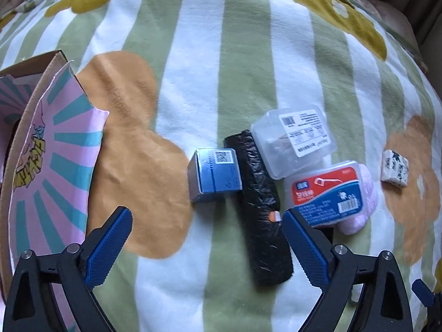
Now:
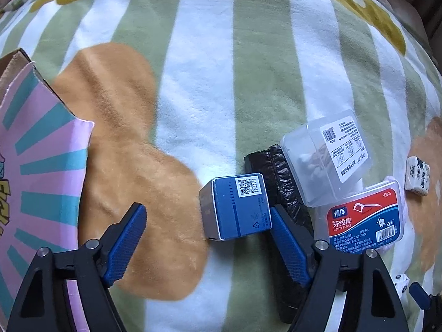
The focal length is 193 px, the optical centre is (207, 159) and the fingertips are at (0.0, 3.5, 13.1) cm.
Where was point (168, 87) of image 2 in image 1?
[167, 88]
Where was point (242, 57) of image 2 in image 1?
[227, 65]
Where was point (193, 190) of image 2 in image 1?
[182, 165]
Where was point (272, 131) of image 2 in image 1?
[247, 122]
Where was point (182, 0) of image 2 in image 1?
[180, 17]
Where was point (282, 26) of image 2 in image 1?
[262, 39]
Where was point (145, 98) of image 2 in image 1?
[148, 95]
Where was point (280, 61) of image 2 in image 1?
[258, 68]
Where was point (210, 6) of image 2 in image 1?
[203, 23]
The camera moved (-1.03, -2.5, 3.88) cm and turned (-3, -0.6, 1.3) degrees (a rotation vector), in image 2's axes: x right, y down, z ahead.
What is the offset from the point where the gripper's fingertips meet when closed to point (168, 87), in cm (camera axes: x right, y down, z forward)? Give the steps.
Match in image 1: (167, 88)
Lens distortion: too large to triangulate
Depth ≈ 14.6 cm
Right of the camera ≈ -3.1 cm
Down from the camera ≈ -5.8 cm
From the fingertips = (right, down, depth) - fingertips = (-3.1, -5.8, 14.6) - (0.0, 3.5, 13.1) = (-3.1, -9.3, 1.5) cm
Would the fingertips close on that exact spot? no
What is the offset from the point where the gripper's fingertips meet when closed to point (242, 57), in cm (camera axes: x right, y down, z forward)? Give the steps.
Match in image 1: (227, 65)
Lens distortion: too large to triangulate
Depth ≈ 15.4 cm
Right of the camera ≈ 3.2 cm
Down from the camera ≈ -9.2 cm
From the fingertips = (right, down, depth) - fingertips = (3.2, -9.2, 15.4) - (0.0, 3.5, 13.1) = (3.2, -12.7, 2.3) cm
Would the fingertips close on that exact spot? no
